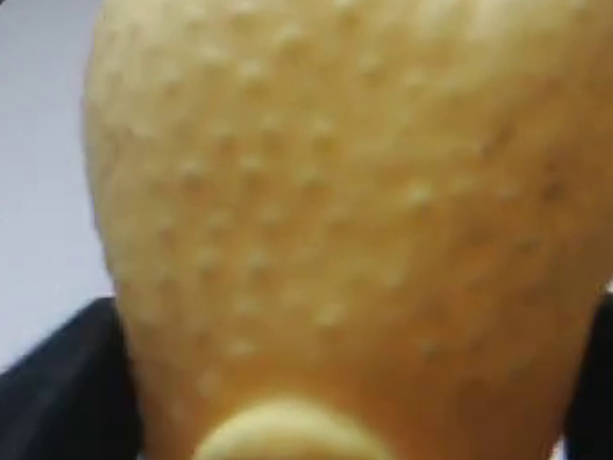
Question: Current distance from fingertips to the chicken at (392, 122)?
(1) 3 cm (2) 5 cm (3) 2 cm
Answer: 2

